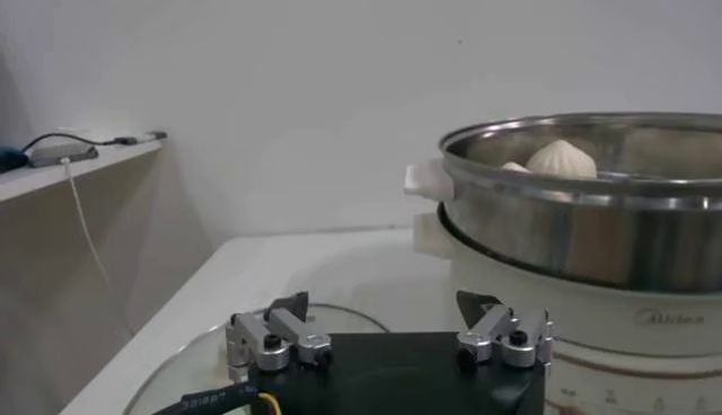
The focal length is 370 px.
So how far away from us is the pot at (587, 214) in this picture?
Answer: 23.1 cm
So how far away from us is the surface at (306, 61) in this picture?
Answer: 63.0 cm
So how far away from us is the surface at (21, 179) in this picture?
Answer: 44.6 cm
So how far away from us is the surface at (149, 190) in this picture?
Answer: 73.4 cm
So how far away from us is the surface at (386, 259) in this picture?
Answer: 60.8 cm
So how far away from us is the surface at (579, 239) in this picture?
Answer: 23.9 cm
